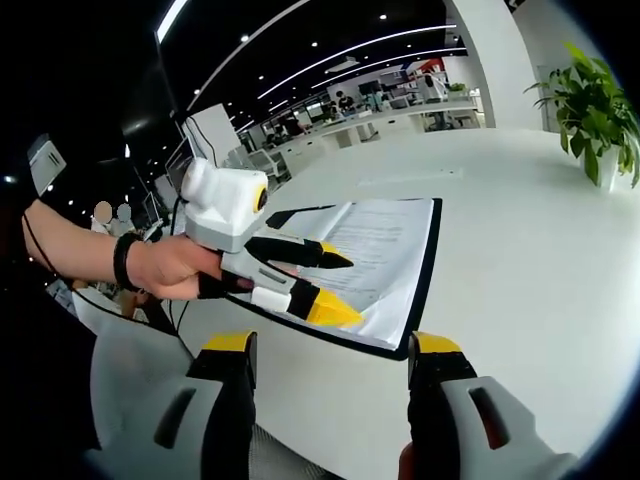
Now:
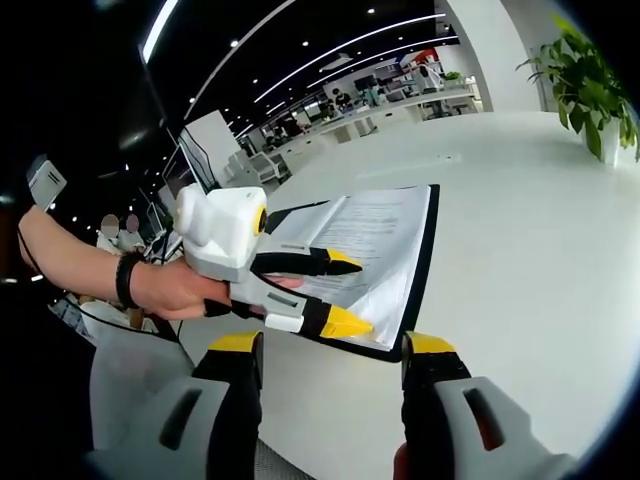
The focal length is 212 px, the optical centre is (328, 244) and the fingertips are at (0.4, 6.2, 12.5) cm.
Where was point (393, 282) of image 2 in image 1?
[398, 287]
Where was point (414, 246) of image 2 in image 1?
[418, 254]
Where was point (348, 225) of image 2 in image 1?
[354, 231]
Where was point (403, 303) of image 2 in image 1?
[407, 307]
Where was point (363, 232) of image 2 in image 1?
[369, 238]
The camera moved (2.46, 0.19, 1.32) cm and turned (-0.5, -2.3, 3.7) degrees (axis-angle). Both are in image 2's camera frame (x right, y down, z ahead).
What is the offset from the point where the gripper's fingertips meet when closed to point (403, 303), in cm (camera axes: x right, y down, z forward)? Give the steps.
In image 1: (407, 307)
Lens distortion: too large to triangulate
Estimated depth ≈ 19.6 cm
Right of the camera ≈ 7.5 cm
Down from the camera ≈ 5.9 cm
From the fingertips = (right, down, depth) - fingertips = (7.5, 5.9, 19.6) - (0.4, 6.2, 12.5) = (7.1, -0.3, 7.1) cm
Between the fingers? no
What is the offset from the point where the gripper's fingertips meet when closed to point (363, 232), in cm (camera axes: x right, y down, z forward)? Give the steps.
In image 1: (369, 238)
Lens distortion: small
Corrected for the turn = (369, 238) rotated by (0.5, 2.3, -3.7) degrees = (377, 233)
Disparity in x = 377 - 363 = 14 px
Pixels from centre = 377 - 328 = 49 px
Depth = (focal length × move right - pixels from centre × move ahead) / disparity = (212 × 2.46 - 49 × 1.32) / 14 = (521.52 - 64.68) / 14 = 456.84 / 14 = 32.6 cm
Right of the camera = (x - centre x) × depth / focal length = (363 - 328) × 32.6 / 212 = 5.4 cm
Down from the camera = (y - centre y) × depth / focal length = (232 - 244) × 32.6 / 212 = -1.8 cm
From the fingertips = (right, down, depth) - fingertips = (5.4, -1.8, 32.6) - (0.4, 6.2, 12.5) = (5.0, -8.0, 20.1) cm
Between the fingers? no
